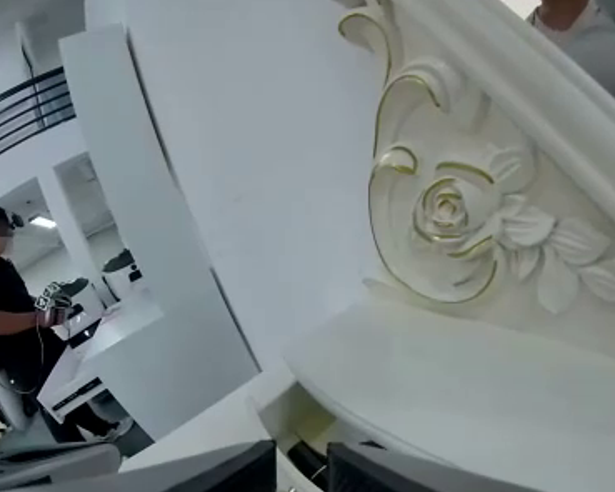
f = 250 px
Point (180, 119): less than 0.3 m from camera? No.
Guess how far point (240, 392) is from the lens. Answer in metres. 0.307 m.
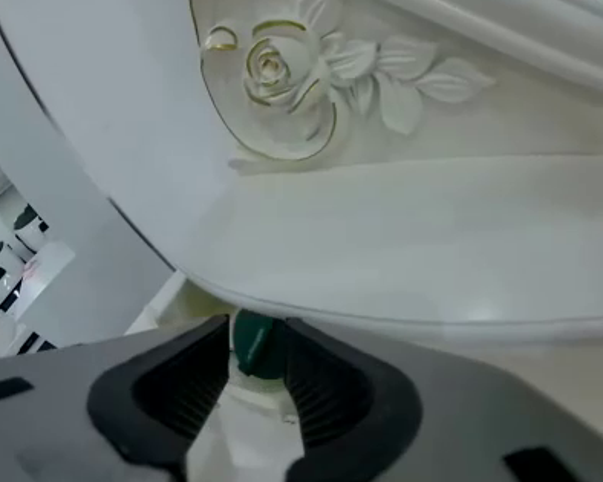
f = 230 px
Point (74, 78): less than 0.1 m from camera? No.
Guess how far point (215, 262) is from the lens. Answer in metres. 0.170 m.
